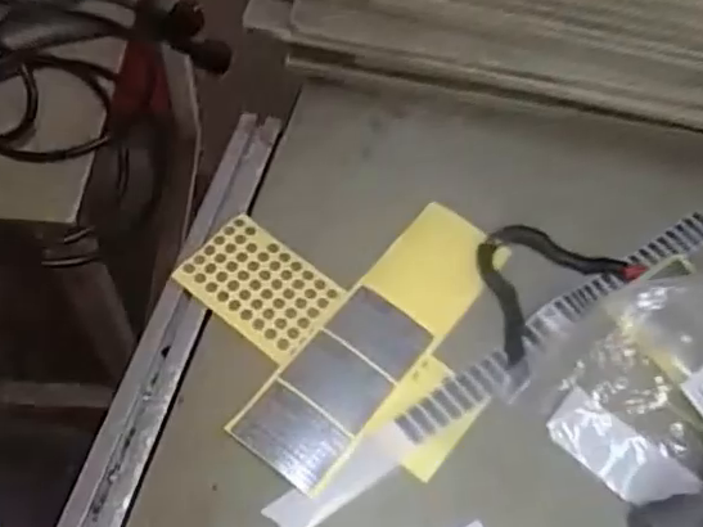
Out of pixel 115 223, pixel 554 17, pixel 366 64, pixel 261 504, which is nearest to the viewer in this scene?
pixel 261 504

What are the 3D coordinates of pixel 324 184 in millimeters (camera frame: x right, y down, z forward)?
(-27, -80, 743)

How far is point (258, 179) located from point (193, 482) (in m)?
0.291

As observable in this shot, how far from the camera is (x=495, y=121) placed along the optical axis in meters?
0.711

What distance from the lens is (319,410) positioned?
1.801 feet

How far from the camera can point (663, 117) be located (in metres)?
0.644

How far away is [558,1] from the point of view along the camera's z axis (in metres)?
0.599

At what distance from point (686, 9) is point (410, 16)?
0.221 m

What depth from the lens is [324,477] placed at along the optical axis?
1.717 ft

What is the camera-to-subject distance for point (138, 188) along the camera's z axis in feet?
2.461

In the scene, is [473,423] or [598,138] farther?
[598,138]

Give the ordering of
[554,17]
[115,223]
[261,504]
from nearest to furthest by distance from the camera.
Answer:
[261,504] < [554,17] < [115,223]

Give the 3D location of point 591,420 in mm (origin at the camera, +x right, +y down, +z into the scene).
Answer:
(177, 116, 544)

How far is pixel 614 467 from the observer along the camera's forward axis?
53.7 cm

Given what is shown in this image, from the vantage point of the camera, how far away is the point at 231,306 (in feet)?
1.950

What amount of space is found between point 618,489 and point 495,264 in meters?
0.204

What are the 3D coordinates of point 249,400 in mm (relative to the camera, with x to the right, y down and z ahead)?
(-76, 102, 548)

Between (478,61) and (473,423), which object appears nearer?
(473,423)

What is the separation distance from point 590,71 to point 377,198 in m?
0.238

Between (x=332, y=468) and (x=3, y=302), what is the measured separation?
0.482 meters

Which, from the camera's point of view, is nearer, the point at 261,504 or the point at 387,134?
the point at 261,504

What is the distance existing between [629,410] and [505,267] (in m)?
0.157

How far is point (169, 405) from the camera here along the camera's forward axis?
547 mm
